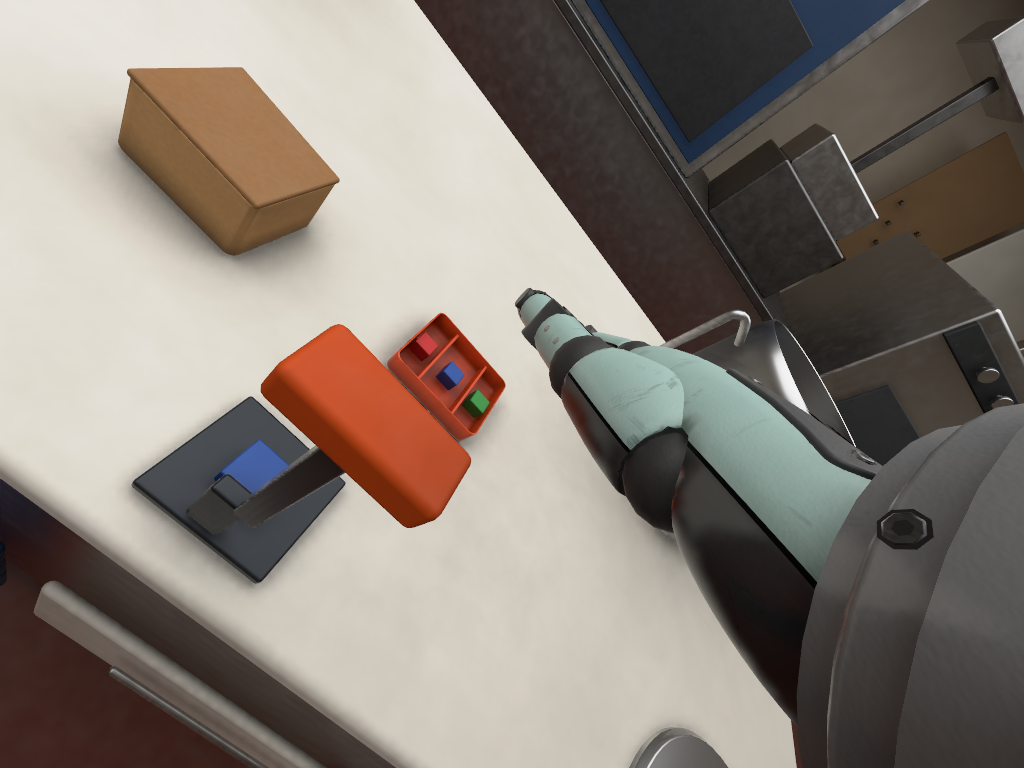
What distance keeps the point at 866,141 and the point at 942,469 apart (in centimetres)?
505.4

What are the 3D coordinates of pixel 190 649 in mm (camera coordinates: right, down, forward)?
(-478, 394, 653)

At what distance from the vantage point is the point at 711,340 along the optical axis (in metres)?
2.678

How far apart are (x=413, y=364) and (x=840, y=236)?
2.621 m

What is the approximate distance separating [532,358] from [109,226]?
0.552 meters

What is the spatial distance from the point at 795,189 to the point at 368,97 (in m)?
2.184

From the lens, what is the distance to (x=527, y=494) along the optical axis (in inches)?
24.34

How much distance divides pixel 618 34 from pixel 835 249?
1.481 meters

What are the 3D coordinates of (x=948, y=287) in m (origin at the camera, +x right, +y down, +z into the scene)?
(2.086, -0.461, 2.101)

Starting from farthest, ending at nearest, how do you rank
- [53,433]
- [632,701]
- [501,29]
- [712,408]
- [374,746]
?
[501,29] → [632,701] → [374,746] → [53,433] → [712,408]

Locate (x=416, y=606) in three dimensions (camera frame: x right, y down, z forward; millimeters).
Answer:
(-96, 223, 440)

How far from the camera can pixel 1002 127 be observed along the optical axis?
3342mm

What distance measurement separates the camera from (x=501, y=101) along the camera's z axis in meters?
2.343

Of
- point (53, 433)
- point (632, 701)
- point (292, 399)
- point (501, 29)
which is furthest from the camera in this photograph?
point (501, 29)

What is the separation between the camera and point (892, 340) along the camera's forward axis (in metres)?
2.083

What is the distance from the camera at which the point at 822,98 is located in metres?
3.596

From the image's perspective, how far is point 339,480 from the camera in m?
0.425

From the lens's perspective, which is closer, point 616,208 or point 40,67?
point 40,67

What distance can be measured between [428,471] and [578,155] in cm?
254.2

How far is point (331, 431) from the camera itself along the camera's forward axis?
173 mm

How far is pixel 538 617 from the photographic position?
54.3 cm

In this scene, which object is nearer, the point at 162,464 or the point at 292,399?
the point at 292,399

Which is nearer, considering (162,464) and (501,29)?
(162,464)
